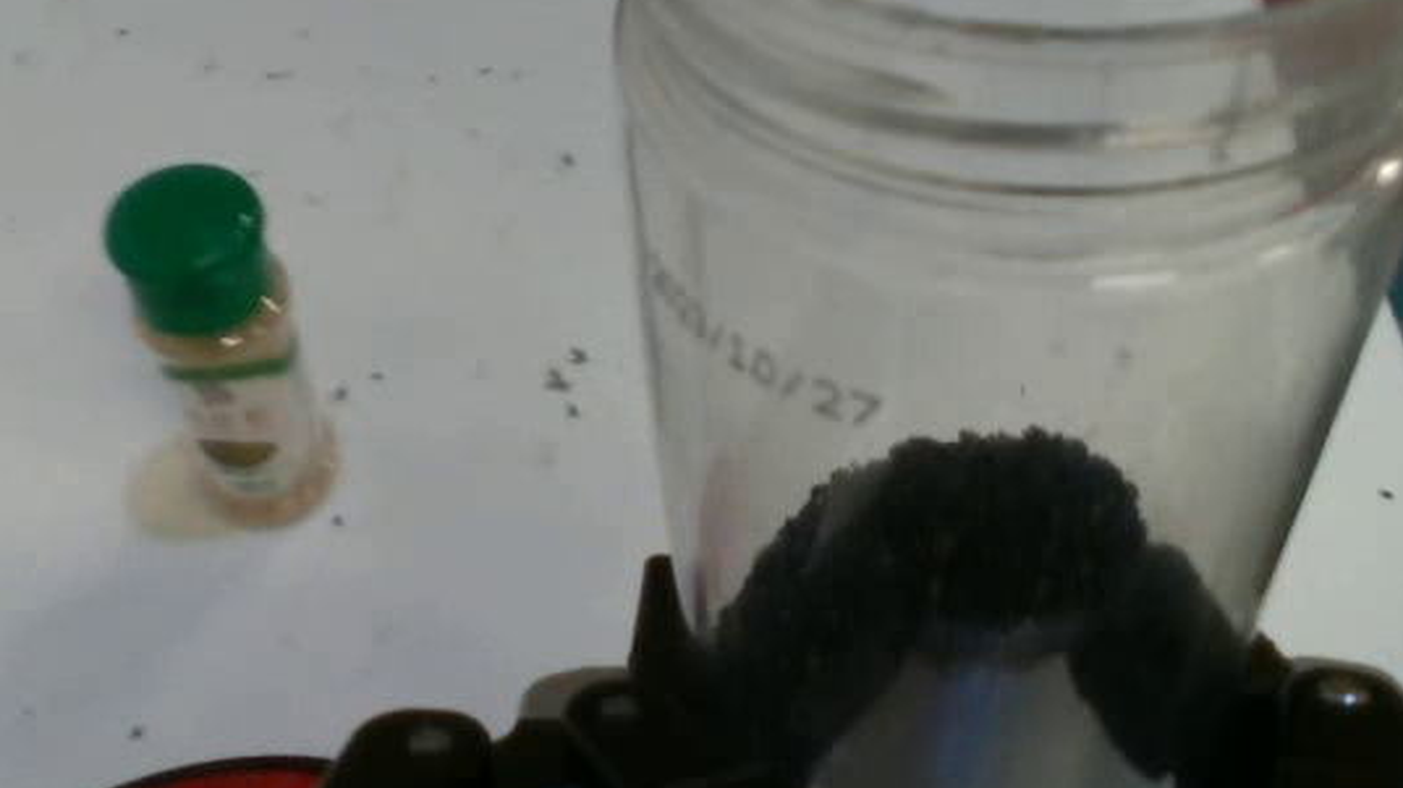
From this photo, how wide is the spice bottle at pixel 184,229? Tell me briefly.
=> About 3.2 centimetres, judging by the image.
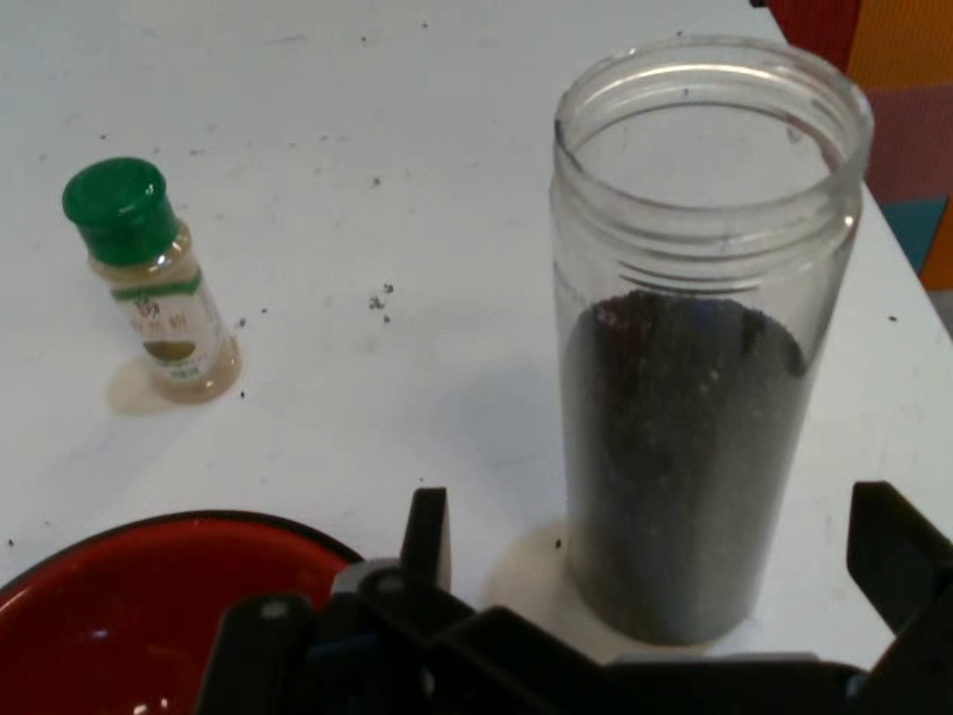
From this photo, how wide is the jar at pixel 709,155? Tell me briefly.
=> About 6.2 centimetres, judging by the image.
